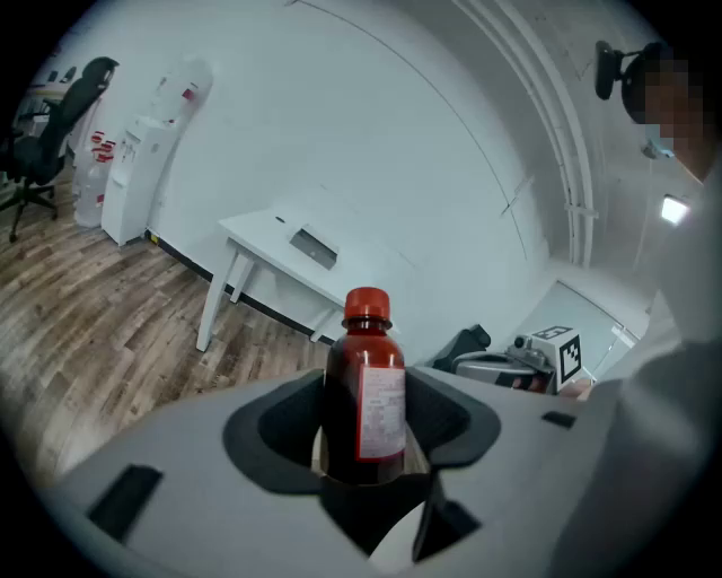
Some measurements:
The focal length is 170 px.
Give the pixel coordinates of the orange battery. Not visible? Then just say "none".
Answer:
none
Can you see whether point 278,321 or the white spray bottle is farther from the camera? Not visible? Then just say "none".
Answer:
none
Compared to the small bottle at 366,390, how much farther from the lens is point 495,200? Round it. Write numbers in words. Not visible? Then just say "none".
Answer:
One hundred four centimetres.
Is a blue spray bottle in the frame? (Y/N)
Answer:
N.
